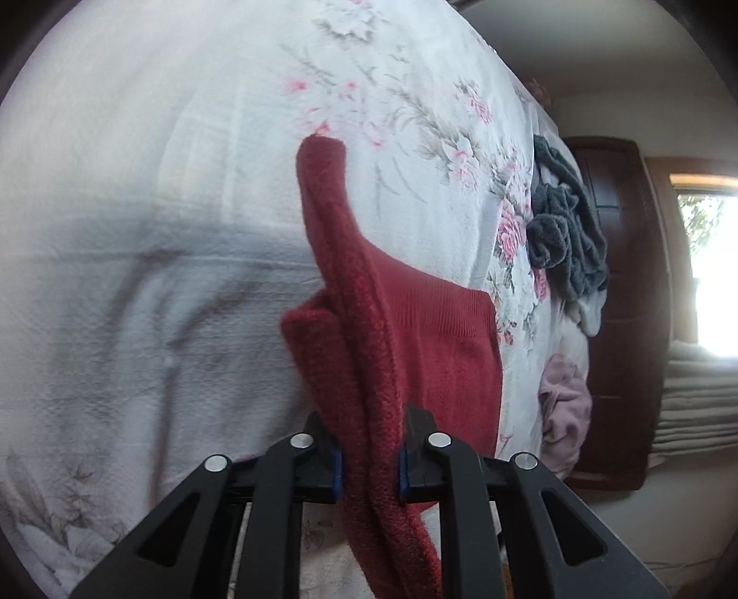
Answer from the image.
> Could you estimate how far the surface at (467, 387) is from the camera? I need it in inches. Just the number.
14.8
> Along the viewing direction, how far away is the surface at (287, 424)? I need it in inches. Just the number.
8.6
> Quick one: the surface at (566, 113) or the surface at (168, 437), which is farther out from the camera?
surface at (566, 113)
